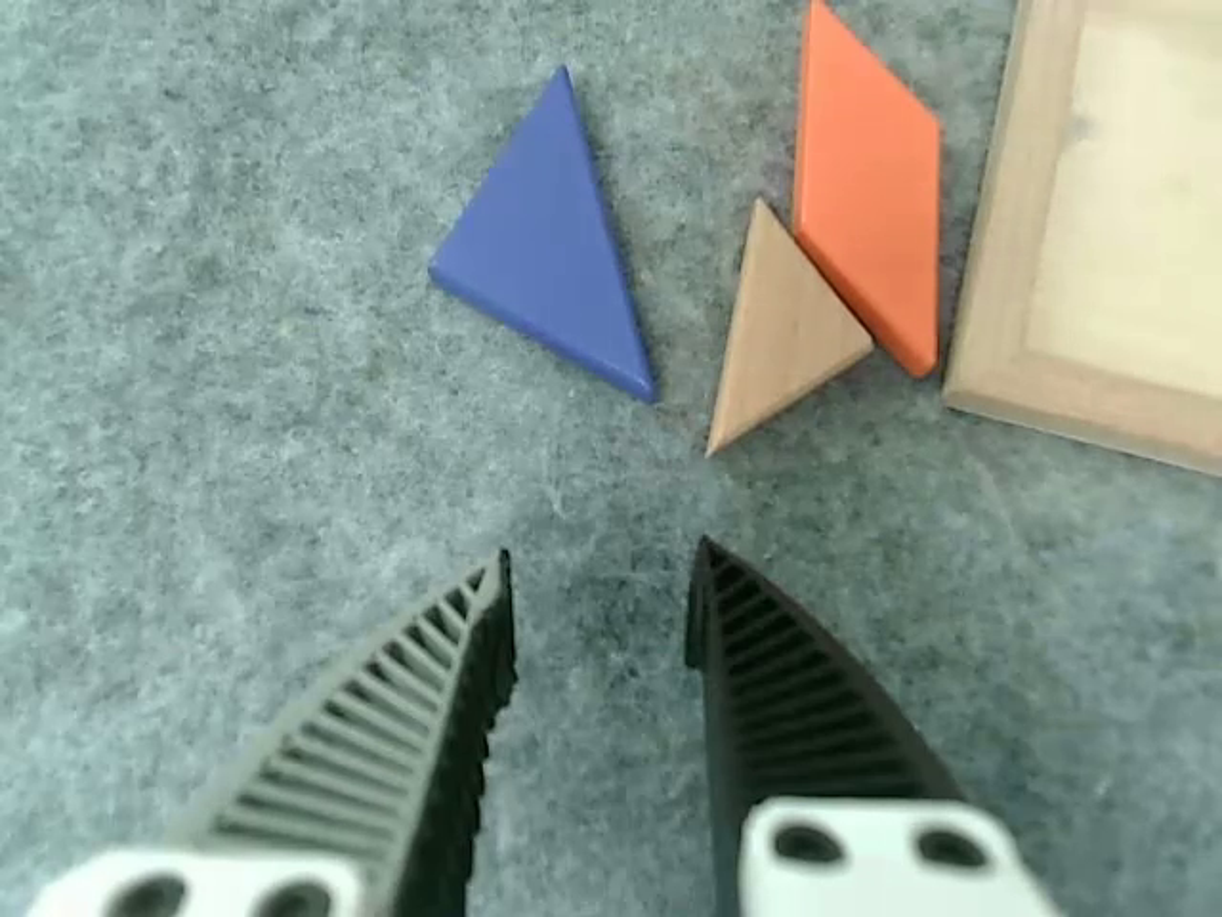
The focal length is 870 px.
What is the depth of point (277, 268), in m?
0.166
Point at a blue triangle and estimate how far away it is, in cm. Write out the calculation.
Location: (545, 237)
Edges: (437, 285), (616, 232)
Span in the image = sqrt((616 - 437)^2 + (285 - 232)^2) = 187 px
Actual span ≈ 3.5 cm
Depth = focal length * actual span / span in the image = 870 * 3.5 / 187 = 16.3 cm
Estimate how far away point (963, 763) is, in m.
0.150
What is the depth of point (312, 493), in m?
0.157
